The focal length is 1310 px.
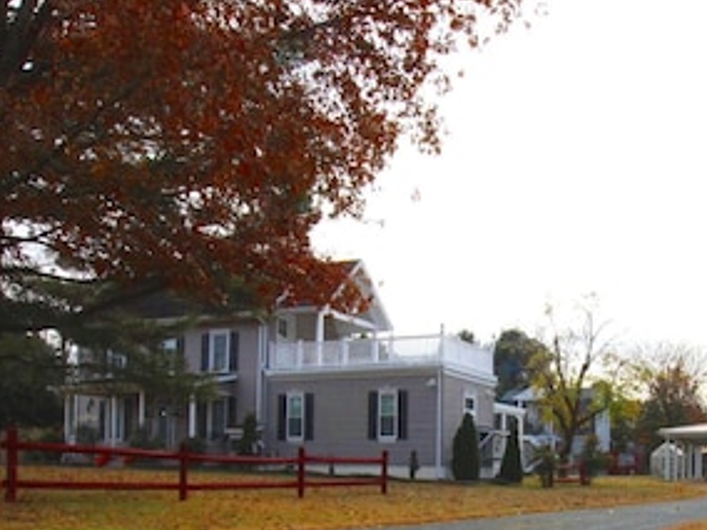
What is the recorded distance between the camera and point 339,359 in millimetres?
41508

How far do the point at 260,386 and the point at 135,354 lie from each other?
1534 centimetres

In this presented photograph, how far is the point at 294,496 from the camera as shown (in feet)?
80.1

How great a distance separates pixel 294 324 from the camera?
1765 inches

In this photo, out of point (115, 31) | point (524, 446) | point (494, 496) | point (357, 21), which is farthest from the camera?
point (524, 446)

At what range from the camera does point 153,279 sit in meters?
21.0

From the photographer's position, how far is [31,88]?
1759 centimetres

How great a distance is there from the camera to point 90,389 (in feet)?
123

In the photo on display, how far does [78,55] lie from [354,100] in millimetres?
4147

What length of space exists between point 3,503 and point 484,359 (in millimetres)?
25276

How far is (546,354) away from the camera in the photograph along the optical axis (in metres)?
53.2

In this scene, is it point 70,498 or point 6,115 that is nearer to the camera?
point 6,115

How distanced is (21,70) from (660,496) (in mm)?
18331

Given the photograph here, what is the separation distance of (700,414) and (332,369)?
1519 inches

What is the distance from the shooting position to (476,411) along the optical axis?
1650 inches

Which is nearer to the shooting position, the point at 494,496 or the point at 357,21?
the point at 357,21

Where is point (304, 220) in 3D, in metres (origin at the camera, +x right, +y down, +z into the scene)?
(-0.71, -0.66, 19.29)

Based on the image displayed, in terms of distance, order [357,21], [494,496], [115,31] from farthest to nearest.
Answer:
[494,496] > [357,21] > [115,31]

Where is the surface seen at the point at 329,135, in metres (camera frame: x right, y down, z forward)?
(-0.31, -1.74, 17.62)

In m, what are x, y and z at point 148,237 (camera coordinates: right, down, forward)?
(-2.75, -0.37, 17.80)

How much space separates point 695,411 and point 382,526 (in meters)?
59.0

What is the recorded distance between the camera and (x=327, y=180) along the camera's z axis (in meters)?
18.2
